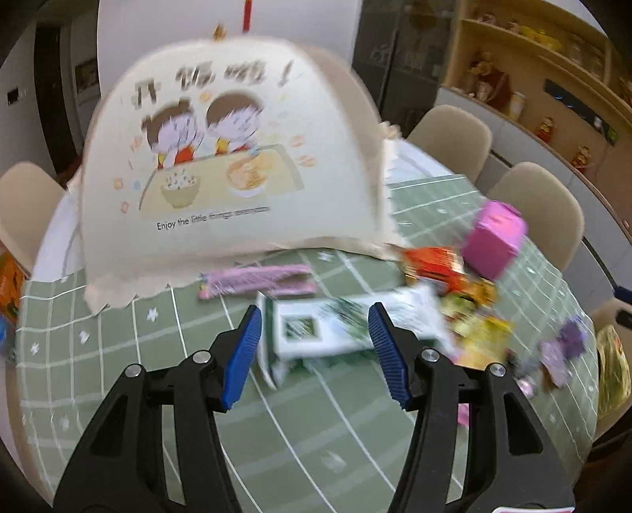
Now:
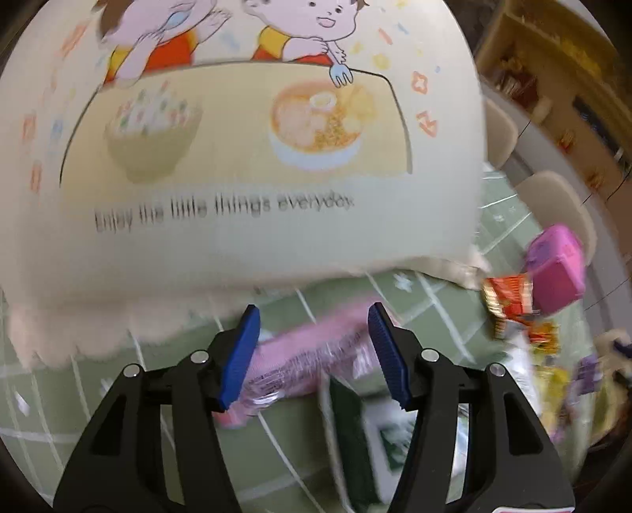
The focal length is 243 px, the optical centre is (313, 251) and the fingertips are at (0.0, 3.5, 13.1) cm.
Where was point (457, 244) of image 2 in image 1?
[356, 227]
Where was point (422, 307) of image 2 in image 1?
[338, 271]
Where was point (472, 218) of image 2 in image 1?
[365, 210]
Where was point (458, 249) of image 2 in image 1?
[359, 230]
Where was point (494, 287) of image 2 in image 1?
[410, 257]
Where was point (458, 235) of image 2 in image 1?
[354, 221]
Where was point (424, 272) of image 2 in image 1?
[340, 249]
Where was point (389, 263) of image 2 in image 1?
[303, 241]
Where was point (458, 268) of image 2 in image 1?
[368, 244]
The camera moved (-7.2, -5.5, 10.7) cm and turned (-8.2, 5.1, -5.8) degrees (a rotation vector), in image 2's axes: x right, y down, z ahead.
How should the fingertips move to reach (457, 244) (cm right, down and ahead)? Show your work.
Same point in image 1: (356, 227)
Lens distortion: too large to triangulate
Depth: about 15.0 cm
Right of the camera: about 10.2 cm
Down from the camera: about -0.5 cm
From the fingertips = (right, down, depth) - fingertips = (10.2, -0.5, 15.0) - (0.0, 3.5, 13.1) = (10.2, -4.0, 1.9) cm
Between the fingers? no
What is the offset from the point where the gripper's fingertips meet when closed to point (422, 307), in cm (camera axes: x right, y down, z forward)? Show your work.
Same point in image 1: (338, 271)
Lens distortion: too large to triangulate
Depth: about 15.4 cm
Right of the camera: about 7.6 cm
Down from the camera: about 4.0 cm
From the fingertips = (right, down, depth) - fingertips = (7.6, 4.0, 15.4) - (0.0, 3.5, 13.1) = (7.6, 0.5, 2.3) cm
Between the fingers? no
